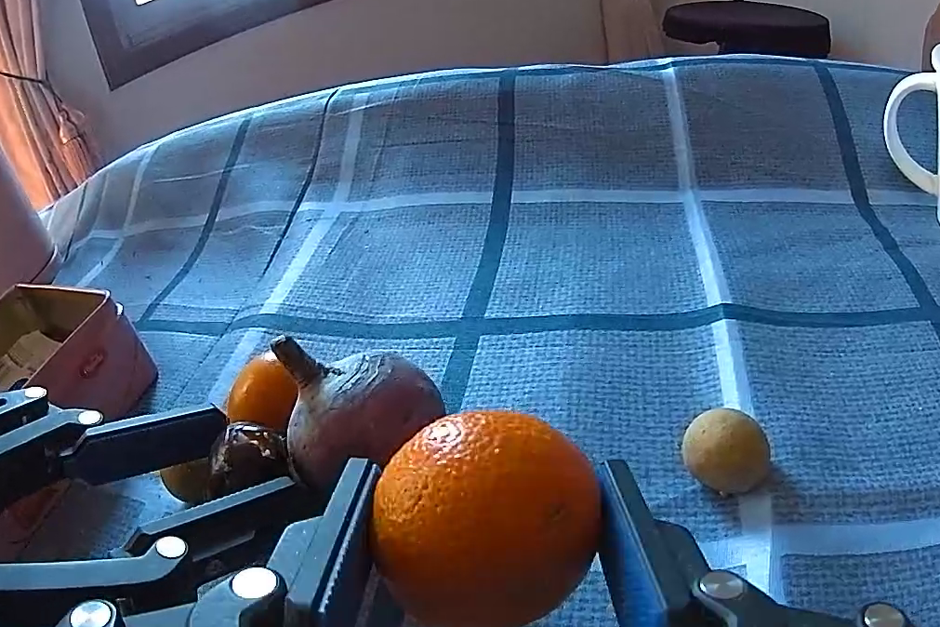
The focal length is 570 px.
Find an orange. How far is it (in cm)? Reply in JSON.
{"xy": [483, 526], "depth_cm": 9.1}
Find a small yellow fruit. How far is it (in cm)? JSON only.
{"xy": [726, 450], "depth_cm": 14.9}
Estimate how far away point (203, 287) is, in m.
0.315
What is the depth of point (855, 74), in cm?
28.0
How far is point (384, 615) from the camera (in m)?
0.145
